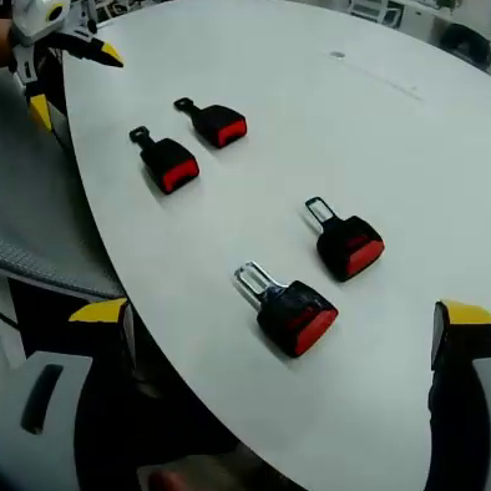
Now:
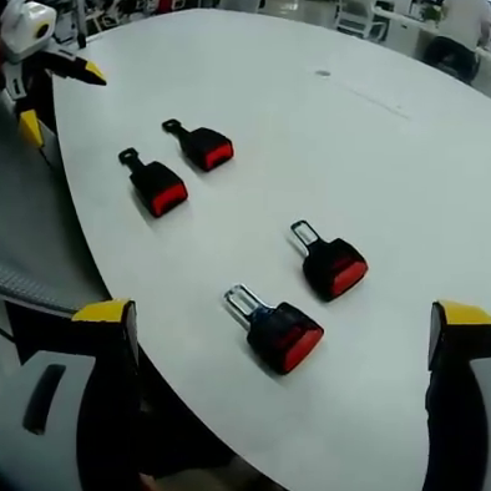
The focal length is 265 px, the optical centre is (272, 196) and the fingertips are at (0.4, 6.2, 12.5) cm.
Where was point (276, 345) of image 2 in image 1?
[288, 326]
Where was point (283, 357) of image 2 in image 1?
[295, 339]
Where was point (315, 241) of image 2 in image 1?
[330, 218]
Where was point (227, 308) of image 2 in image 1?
[237, 287]
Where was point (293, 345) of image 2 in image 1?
[305, 327]
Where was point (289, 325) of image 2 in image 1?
[302, 306]
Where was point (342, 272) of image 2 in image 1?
[357, 251]
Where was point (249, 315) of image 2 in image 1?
[260, 295]
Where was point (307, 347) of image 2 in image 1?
[320, 328]
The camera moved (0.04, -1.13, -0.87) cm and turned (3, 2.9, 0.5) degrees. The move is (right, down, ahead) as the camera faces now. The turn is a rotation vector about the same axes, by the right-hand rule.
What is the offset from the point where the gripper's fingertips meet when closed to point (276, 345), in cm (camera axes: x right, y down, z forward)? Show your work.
Match in image 1: (288, 326)
Lens distortion: too large to triangulate
Depth by eye ≈ 18.9 cm
Right of the camera ≈ 0.3 cm
Down from the camera ≈ 12.0 cm
From the fingertips = (right, down, depth) - fingertips = (0.3, 12.0, 18.9) - (0.4, 6.2, 12.5) = (-0.1, 5.8, 6.4) cm
Between the fingers? no
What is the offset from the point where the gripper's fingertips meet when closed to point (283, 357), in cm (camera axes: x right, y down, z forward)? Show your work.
Match in image 1: (295, 339)
Lens distortion: too large to triangulate
Depth by eye ≈ 18.4 cm
Right of the camera ≈ 0.9 cm
Down from the camera ≈ 12.9 cm
From the fingertips = (right, down, depth) - fingertips = (0.9, 12.9, 18.4) - (0.4, 6.2, 12.5) = (0.5, 6.7, 5.9) cm
Between the fingers? no
